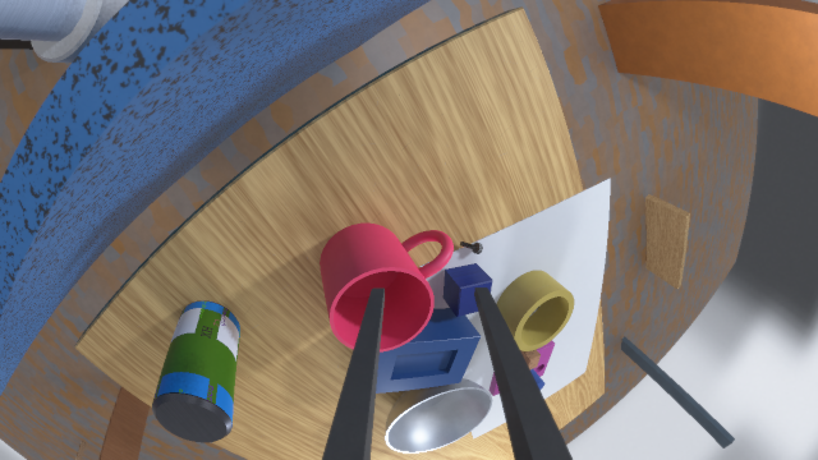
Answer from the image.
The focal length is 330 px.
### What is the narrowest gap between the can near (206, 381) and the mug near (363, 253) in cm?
9.9

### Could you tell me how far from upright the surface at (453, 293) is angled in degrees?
1

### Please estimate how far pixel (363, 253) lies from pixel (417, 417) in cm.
33.0

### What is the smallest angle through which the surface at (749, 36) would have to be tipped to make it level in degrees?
90

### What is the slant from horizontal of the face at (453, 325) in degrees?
90

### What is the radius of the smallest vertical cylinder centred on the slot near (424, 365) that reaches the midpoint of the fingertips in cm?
17.7

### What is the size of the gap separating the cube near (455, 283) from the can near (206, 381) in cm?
21.9

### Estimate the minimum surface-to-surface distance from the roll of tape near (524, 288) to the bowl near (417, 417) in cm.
6.8

